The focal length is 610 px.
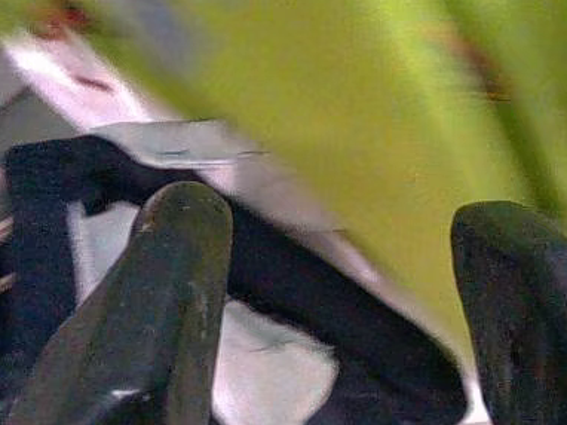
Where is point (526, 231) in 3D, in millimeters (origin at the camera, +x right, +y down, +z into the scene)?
(32, 2, 79)

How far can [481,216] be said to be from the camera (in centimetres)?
9.0

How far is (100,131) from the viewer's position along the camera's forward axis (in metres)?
0.321

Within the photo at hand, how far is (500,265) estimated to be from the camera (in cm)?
7.9

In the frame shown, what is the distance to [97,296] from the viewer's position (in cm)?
6.8

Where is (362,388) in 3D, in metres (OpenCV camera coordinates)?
(0.054, 0.119, 0.414)

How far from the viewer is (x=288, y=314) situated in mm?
387

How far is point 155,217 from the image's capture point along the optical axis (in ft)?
0.270

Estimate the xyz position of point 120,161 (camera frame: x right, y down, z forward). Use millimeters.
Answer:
(-87, -28, 324)

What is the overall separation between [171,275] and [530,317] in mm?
42

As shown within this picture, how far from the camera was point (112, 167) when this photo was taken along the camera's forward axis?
325 millimetres

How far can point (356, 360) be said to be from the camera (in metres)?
0.402

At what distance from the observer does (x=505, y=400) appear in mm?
81
